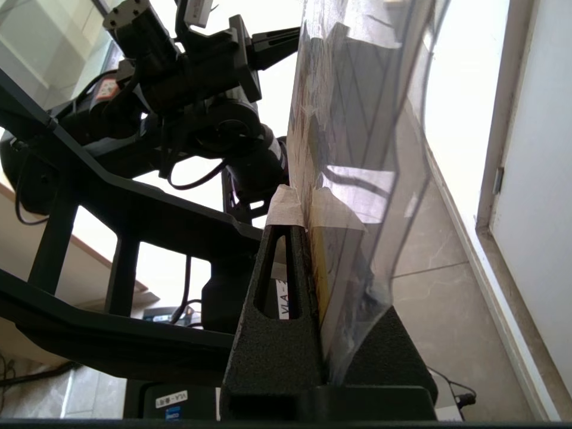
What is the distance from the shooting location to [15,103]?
0.466ft

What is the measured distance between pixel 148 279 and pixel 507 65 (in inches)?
55.19

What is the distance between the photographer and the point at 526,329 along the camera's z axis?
1021mm

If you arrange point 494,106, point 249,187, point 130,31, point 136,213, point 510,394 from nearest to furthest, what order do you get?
point 136,213, point 130,31, point 249,187, point 494,106, point 510,394

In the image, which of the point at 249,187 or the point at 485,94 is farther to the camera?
the point at 485,94

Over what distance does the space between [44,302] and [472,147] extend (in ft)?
3.48

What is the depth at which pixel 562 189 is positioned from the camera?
0.69 meters

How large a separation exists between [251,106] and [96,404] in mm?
1395

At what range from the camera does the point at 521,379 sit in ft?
3.59

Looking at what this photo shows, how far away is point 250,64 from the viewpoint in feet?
1.34

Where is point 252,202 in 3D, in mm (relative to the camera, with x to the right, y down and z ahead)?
(-50, -18, 563)

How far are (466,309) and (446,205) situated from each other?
1.325 ft

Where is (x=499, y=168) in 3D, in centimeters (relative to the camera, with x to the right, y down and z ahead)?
(51.3, -11.1, 94.1)

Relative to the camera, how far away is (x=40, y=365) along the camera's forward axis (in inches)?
58.06

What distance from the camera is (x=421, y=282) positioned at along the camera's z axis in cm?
136.9

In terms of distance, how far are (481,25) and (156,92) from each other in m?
0.65

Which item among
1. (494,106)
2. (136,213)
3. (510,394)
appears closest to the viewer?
(136,213)

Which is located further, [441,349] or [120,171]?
[441,349]

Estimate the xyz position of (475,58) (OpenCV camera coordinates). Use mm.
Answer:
(398, -329, 820)

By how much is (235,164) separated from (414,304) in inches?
41.20

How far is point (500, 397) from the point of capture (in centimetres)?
111.5

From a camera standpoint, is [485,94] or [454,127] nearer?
[485,94]

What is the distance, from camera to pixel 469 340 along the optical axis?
1221 millimetres
